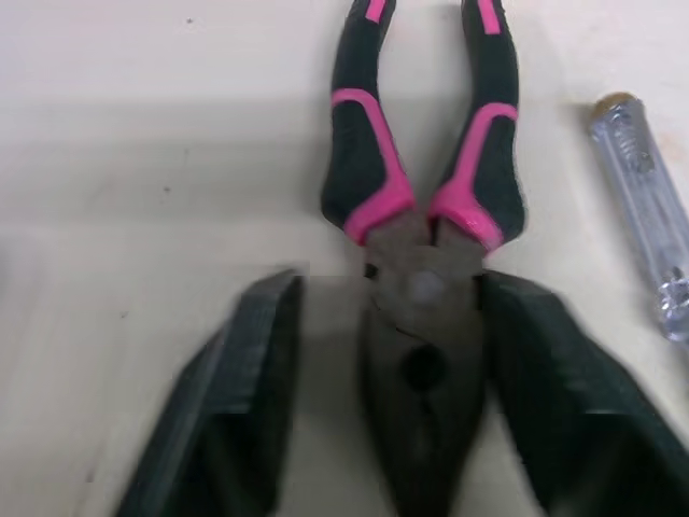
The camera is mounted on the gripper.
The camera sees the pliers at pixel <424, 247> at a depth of 3.4 in.
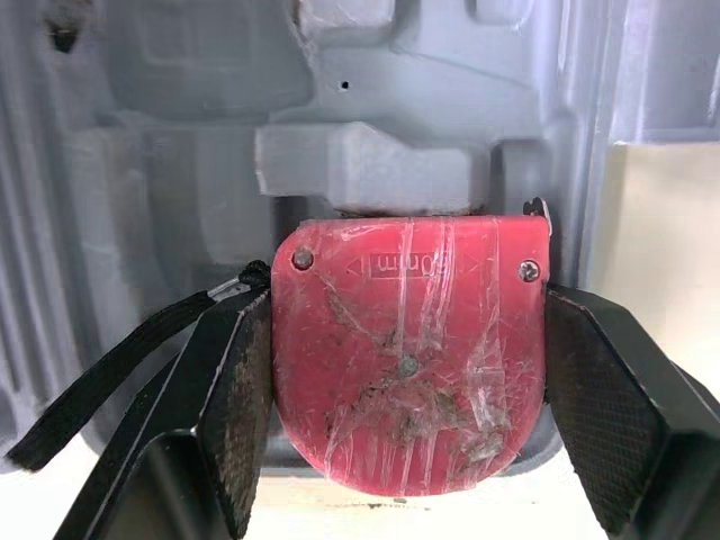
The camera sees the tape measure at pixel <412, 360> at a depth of 3.4 in.
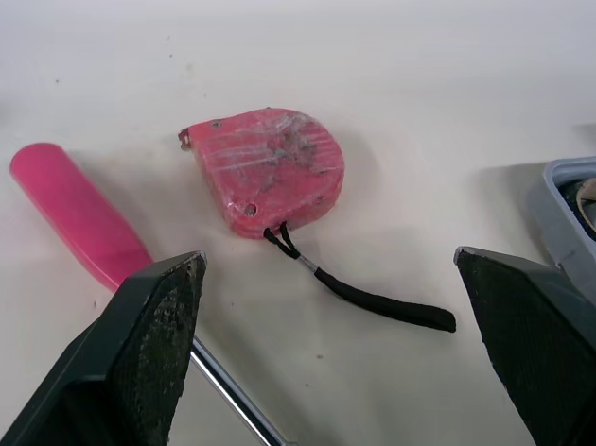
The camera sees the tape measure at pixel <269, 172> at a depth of 5.6 in.
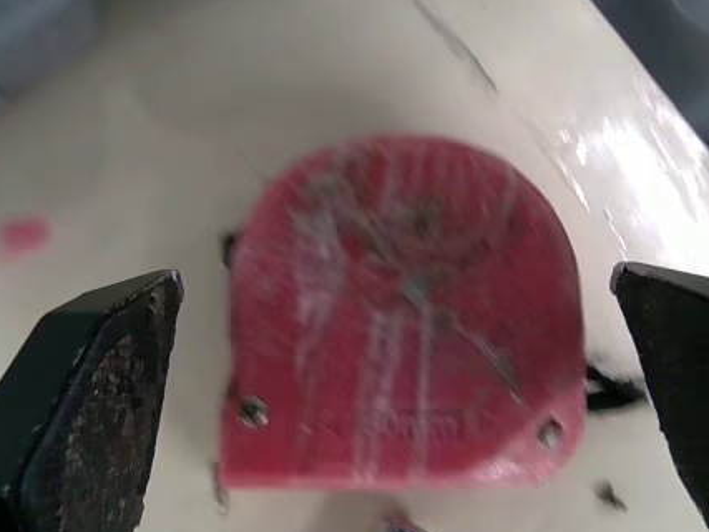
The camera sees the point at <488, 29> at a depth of 5.0 in.
